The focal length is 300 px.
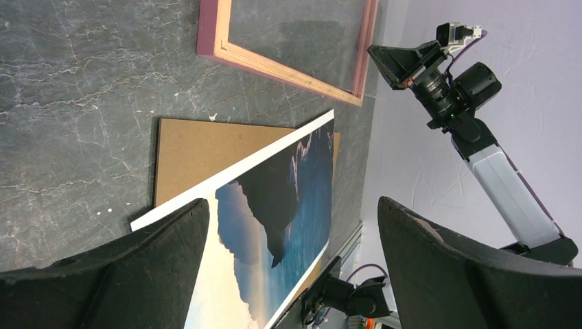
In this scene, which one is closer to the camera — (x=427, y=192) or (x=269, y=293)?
(x=269, y=293)

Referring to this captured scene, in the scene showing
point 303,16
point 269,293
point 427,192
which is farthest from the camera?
point 427,192

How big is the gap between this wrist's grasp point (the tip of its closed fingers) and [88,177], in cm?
14.1

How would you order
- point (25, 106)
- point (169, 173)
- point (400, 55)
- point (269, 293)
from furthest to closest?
point (400, 55) → point (269, 293) → point (169, 173) → point (25, 106)

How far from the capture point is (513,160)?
0.703 metres

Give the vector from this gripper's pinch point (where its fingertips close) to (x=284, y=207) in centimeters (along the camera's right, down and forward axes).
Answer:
(-1.5, 4.2, 28.4)

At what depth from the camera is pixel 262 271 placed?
41.0cm

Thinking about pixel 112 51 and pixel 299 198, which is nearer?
pixel 112 51

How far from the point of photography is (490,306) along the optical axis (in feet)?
0.204

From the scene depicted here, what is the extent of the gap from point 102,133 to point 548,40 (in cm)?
84.1

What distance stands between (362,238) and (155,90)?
2.744 feet

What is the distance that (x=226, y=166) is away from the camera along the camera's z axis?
0.997 ft

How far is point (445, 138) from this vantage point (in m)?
0.766

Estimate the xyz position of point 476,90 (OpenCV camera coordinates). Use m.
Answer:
(0.310, -0.129, 0.505)

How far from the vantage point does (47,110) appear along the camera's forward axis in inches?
6.56

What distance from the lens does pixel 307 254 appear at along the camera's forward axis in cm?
55.0

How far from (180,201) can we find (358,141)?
21.09 inches

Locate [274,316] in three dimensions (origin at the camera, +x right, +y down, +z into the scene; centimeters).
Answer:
(-3.4, 24.2, 47.4)

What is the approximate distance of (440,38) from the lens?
1.743 feet

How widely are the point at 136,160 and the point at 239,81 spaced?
133 millimetres

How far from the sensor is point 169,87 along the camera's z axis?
23.3cm

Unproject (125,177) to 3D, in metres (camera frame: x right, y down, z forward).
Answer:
(-0.124, 0.008, 0.214)

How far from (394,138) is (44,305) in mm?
838

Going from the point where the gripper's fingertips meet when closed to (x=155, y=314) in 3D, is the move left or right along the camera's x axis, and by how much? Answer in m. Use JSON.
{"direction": "left", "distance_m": 0.042}

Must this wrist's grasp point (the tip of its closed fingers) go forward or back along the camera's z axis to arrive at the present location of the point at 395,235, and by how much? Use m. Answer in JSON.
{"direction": "back", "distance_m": 0.030}

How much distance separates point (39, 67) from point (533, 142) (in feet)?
2.827

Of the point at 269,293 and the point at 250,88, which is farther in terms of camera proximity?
the point at 269,293
